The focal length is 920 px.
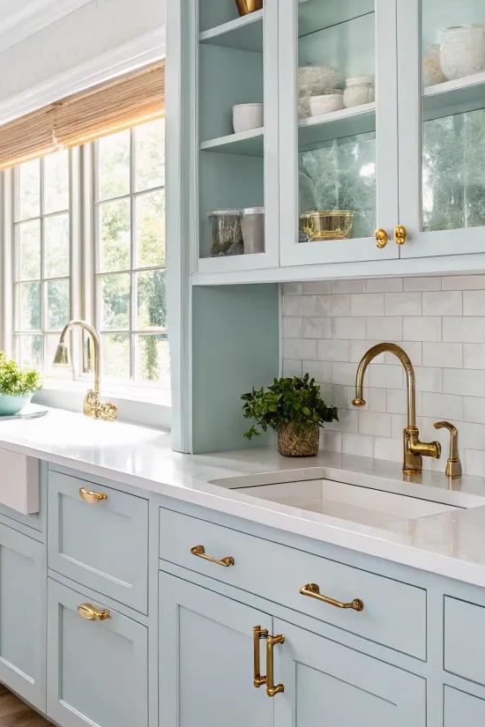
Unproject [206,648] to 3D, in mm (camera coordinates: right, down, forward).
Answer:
(-81, 645, 2141)

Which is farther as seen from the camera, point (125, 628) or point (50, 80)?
point (50, 80)

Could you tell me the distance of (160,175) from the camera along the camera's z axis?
3.41 metres

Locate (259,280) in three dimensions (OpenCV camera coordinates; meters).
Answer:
(0.05, -0.22, 2.43)

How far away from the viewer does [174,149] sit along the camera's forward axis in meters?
2.66

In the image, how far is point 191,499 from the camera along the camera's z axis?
2.13 metres

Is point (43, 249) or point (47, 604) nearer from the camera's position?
point (47, 604)

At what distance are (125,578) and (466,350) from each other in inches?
41.2

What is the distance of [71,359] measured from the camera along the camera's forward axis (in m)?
3.97

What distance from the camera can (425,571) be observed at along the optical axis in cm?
159

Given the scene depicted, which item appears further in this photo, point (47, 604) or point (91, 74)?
point (91, 74)

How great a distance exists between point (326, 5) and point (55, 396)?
7.43ft

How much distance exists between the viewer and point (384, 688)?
5.52 feet

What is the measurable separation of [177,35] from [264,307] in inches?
33.3

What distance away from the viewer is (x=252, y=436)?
2750 millimetres

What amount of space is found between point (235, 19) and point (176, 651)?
65.4 inches

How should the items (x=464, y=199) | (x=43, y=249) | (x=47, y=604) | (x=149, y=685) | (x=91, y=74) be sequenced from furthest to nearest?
(x=43, y=249)
(x=91, y=74)
(x=47, y=604)
(x=149, y=685)
(x=464, y=199)

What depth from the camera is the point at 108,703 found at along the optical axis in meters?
2.52

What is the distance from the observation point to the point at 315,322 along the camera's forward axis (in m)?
2.75

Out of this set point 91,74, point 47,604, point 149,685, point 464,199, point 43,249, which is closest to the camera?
point 464,199

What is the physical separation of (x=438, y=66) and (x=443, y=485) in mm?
941

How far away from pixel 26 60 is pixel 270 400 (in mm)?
2263

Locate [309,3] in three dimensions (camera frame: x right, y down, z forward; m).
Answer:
(0.16, -0.89, 2.24)
